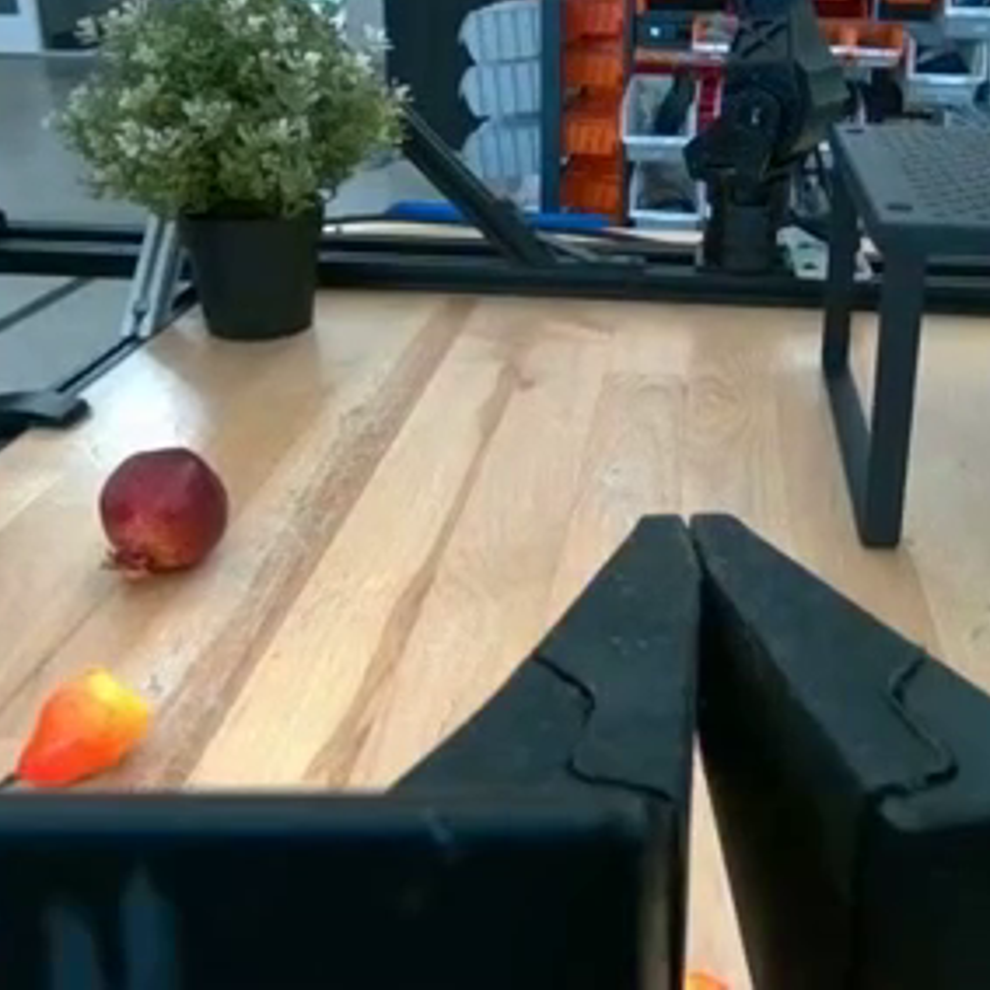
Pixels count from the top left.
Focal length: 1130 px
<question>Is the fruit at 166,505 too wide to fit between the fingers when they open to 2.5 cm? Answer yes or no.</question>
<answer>yes</answer>
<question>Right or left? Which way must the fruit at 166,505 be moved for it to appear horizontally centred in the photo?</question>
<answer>right</answer>
